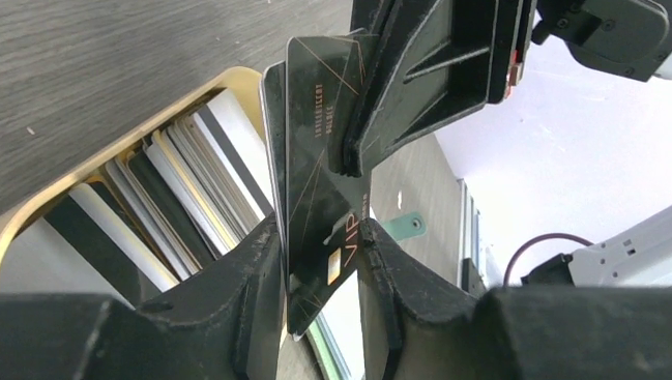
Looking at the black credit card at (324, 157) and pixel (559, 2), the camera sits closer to the black credit card at (324, 157).
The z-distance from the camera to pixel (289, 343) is 25.9 cm.
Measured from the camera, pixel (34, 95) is 17.2 cm away.
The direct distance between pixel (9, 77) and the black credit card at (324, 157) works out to 13.0 cm.
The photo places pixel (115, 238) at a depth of 16.8 cm.
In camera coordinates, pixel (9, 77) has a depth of 16.5 cm.
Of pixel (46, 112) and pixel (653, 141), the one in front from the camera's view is pixel (46, 112).
